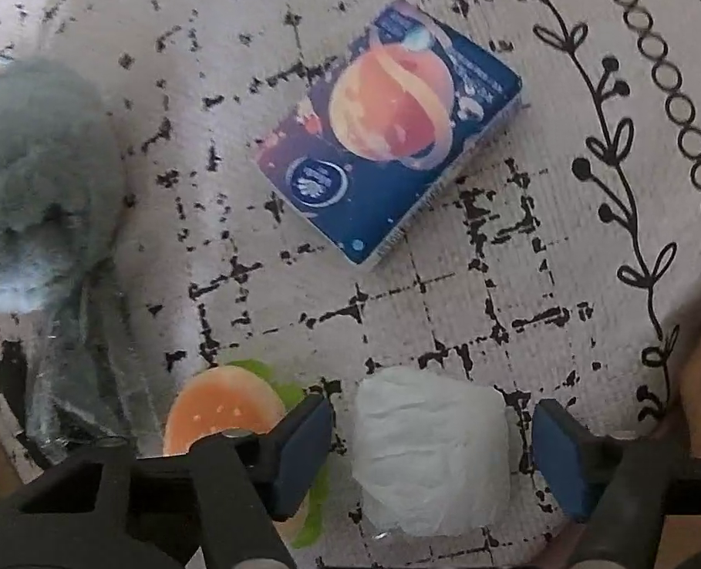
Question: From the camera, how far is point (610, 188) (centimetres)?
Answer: ~15.4 centimetres

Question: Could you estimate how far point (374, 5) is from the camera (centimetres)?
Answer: ~18.6 centimetres

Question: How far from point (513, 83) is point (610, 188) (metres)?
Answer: ~0.042 metres

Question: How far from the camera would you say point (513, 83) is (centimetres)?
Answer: ~14.6 centimetres

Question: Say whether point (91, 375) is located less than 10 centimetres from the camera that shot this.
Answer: No

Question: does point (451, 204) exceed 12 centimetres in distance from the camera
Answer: Yes

